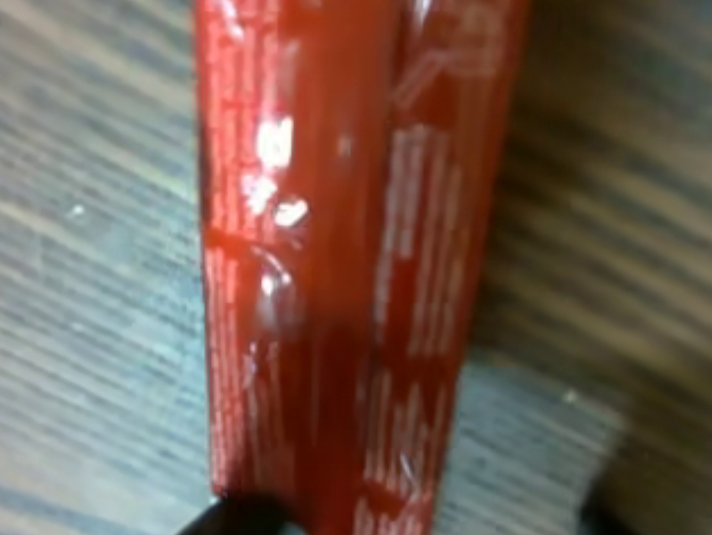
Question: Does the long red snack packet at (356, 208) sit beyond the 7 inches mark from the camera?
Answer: No.

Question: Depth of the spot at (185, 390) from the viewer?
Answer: Roughly 9.6 centimetres from the viewpoint.

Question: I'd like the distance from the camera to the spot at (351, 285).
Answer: About 7.1 centimetres from the camera.

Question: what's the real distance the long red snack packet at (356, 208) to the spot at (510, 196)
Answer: 1.7 centimetres

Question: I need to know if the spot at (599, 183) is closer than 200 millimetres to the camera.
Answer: Yes.

